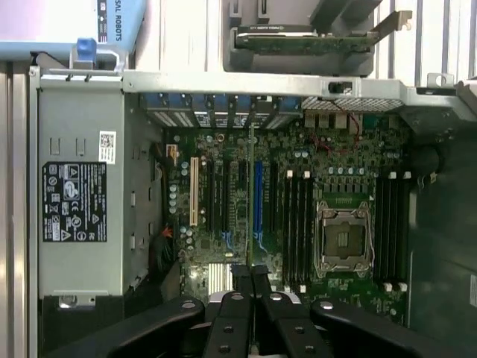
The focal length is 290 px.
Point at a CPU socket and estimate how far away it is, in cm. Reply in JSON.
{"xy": [343, 242], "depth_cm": 39.0}
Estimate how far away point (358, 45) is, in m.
0.342
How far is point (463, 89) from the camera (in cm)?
25.1
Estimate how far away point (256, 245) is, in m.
0.386
